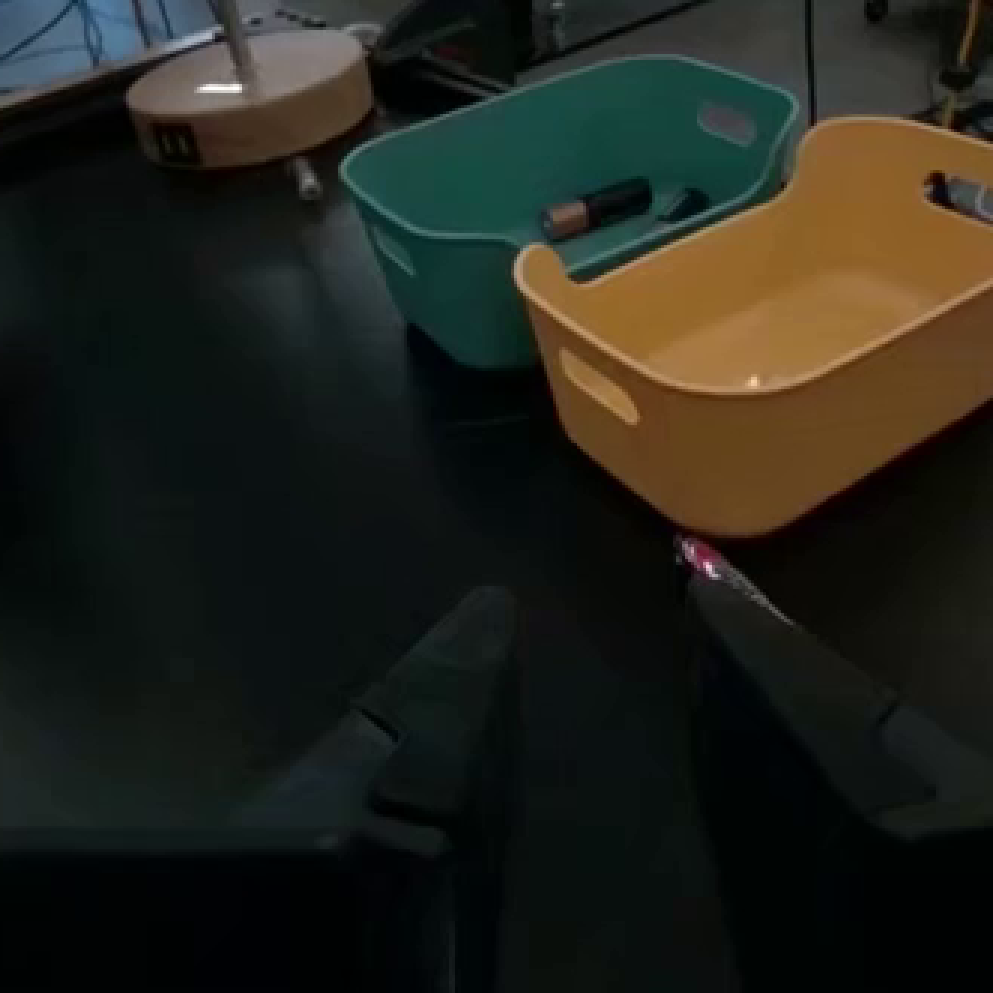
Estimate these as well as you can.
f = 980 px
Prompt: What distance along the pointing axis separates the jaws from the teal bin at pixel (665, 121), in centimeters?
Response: 33.4 cm.

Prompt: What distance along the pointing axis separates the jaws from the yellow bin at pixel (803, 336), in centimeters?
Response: 23.2 cm.

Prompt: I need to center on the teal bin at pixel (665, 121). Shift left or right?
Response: Right.

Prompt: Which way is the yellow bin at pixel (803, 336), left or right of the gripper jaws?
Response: Right.

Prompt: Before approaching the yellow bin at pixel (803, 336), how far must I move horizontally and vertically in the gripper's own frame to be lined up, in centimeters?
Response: Right: 9.7 cm, down: 2.3 cm.

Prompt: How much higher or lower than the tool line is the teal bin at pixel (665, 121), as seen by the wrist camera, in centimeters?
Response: Up: 4.5 cm.

